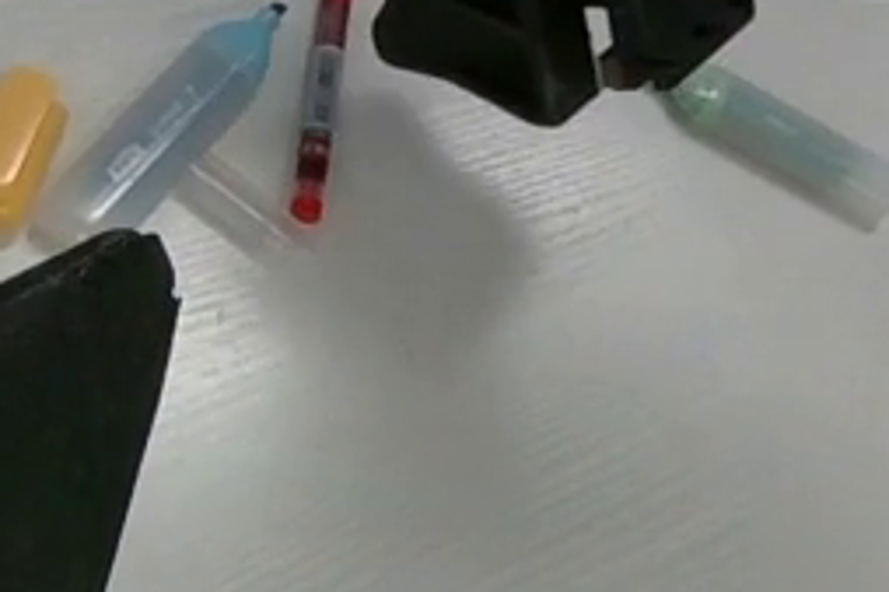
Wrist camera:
The true length of the blue pen at (124, 176), not its pixel size, is 100 millimeters.
Straight-line distance, the blue pen at (124, 176) to the red pen at (323, 68): 73 millimeters.
Side to side, the width of the blue pen at (124, 176) is about 24 millimeters.
